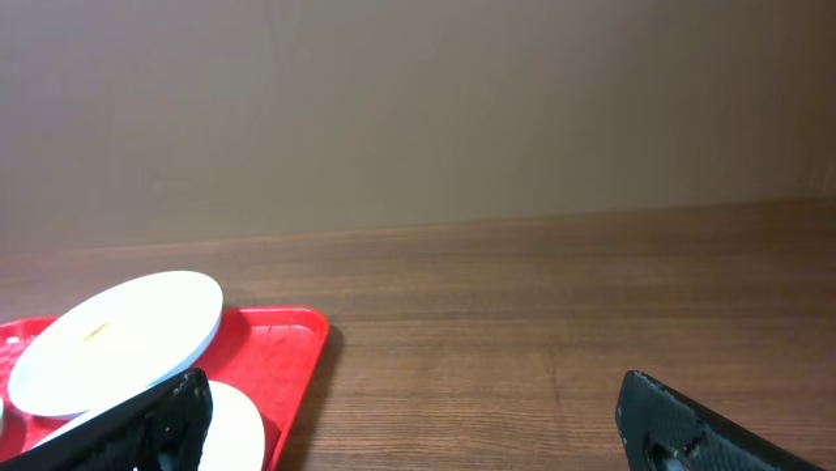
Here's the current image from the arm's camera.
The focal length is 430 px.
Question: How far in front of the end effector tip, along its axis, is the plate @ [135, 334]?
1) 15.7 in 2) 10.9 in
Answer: 2) 10.9 in

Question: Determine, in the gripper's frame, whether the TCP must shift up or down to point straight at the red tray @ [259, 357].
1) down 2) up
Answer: 1) down

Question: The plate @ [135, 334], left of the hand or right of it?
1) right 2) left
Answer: 2) left

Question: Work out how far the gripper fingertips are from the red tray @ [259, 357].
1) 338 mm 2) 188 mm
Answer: 1) 338 mm

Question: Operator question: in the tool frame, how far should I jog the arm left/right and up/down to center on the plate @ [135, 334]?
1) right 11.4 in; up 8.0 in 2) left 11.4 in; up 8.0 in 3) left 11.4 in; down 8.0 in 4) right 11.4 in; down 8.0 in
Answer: 3) left 11.4 in; down 8.0 in

